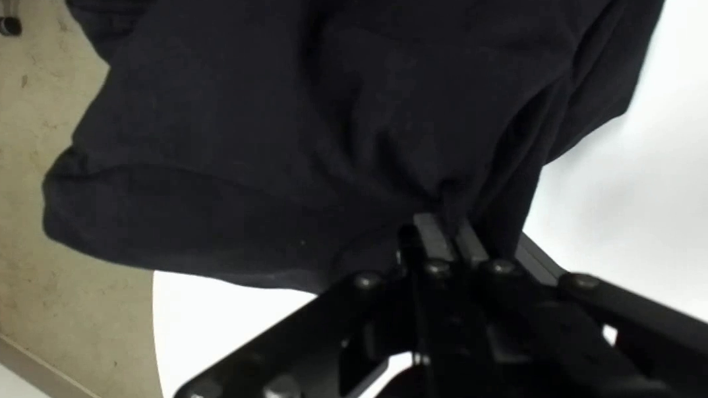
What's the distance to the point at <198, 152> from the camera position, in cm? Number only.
17.7
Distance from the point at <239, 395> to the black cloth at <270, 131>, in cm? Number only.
10.0
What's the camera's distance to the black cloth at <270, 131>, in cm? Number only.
16.7
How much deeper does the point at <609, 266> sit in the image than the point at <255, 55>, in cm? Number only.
22.3
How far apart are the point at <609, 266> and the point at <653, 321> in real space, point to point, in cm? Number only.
31.4
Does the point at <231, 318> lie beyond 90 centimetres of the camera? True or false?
false
